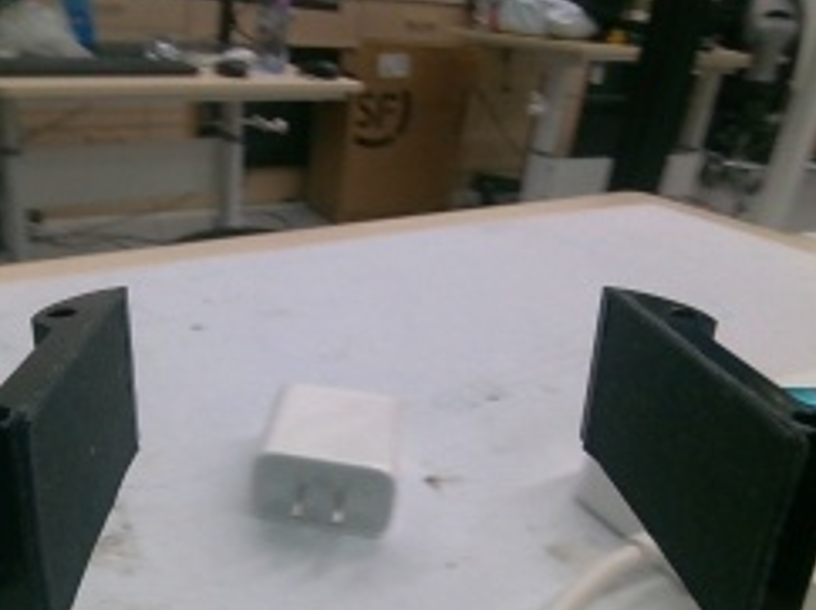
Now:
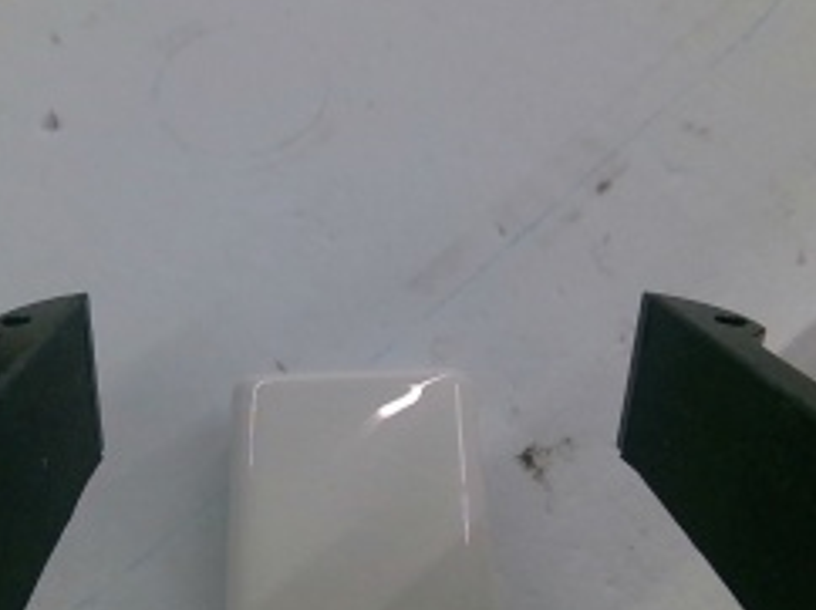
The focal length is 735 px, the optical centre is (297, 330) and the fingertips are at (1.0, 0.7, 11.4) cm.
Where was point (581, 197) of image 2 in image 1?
[480, 400]
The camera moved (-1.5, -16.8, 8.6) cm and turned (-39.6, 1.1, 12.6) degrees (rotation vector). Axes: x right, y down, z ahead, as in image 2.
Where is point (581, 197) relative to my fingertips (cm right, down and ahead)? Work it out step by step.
Same point in image 1: (480, 400)
Lens distortion: small
With the camera's turn undone = (480, 400) rotated by (39.6, -1.1, -12.6) degrees = (451, -219)
Shift in y = -219 - 197 = -416 px
Pixels from centre = -219 - 330 = -549 px
Depth = (focal length * move down - pixels from centre * move ahead) / shift = (735 * (-16.8) - (-549) * 8.6) / (-416) = (-12348 - (-4721.4)) / (-416) = -7626.6 / (-416) = 18.3 cm
Right of the camera = (x - centre x) * depth / focal length = (581 - 297) * 18.3 / 735 = 7.1 cm
Down from the camera = (y - centre y) * depth / focal length = (197 - 330) * 18.3 / 735 = -3.3 cm
Offset = (right, down, depth) - fingertips = (7.1, -3.3, 18.3) - (1.0, 0.7, 11.4) = (6.1, -4.0, 6.9) cm
Would the fingertips close on that exact spot? no
